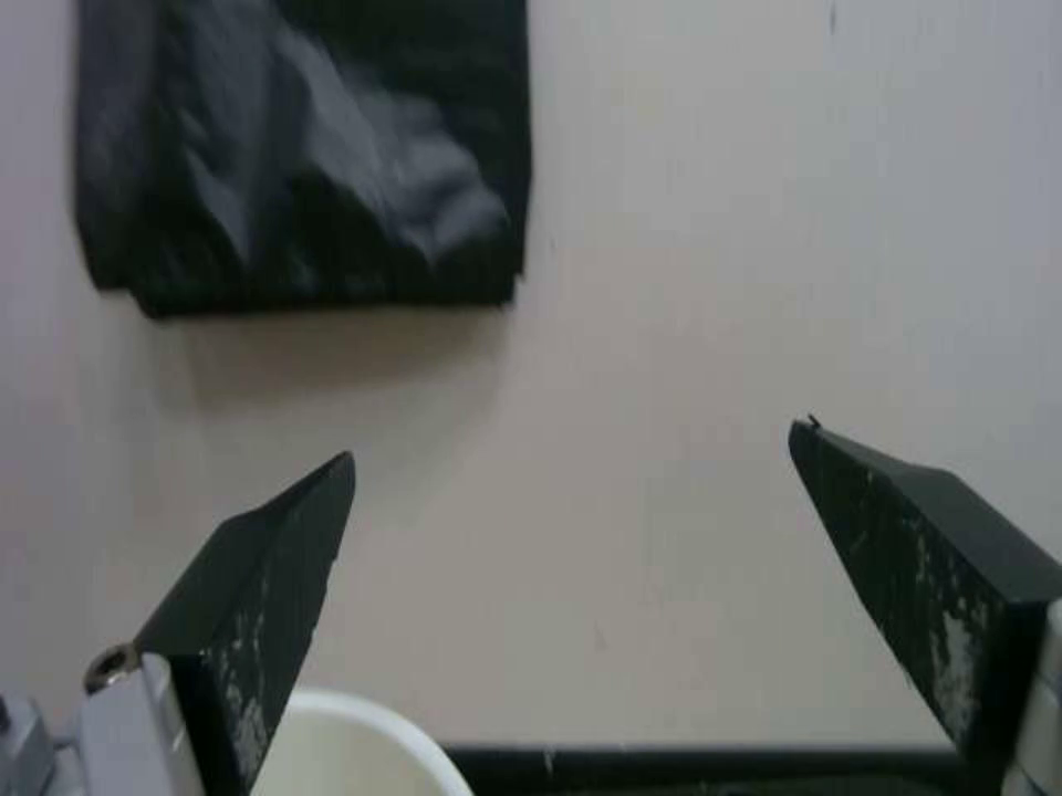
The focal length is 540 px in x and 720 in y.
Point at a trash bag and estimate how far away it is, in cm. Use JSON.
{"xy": [282, 153], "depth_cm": 39.5}
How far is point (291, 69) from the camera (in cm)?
39.2
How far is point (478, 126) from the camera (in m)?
0.415
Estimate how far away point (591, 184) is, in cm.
47.3
